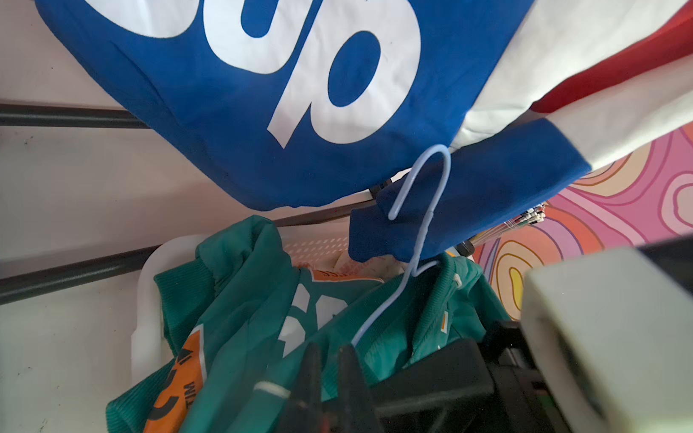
i need the depth for the surface at (12, 361)
Answer: 8.3 inches
What's the z-distance of the surface at (415, 156) from the camera?
Answer: 7.8 inches
Is the gap between the camera and the surface at (658, 221) smaller than 10 inches? (Y/N)
Answer: N
Work out how far the surface at (210, 293) is from the camera's viewpoint.
Answer: 8.9 inches
Estimate the distance between the camera and the surface at (239, 183).
Answer: 10.2 inches
